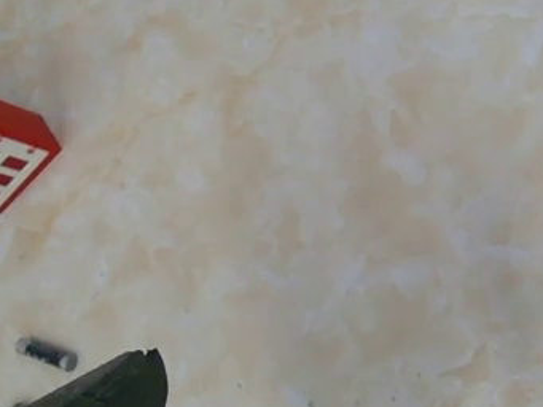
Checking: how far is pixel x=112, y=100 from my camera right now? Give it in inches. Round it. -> 18 inches
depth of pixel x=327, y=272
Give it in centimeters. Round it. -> 36 centimeters
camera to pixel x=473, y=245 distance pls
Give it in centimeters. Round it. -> 33 centimeters
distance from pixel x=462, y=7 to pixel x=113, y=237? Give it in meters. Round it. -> 0.24 meters
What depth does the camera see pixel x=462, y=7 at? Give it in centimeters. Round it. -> 36 centimeters
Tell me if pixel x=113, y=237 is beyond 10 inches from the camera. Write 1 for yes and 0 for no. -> 1
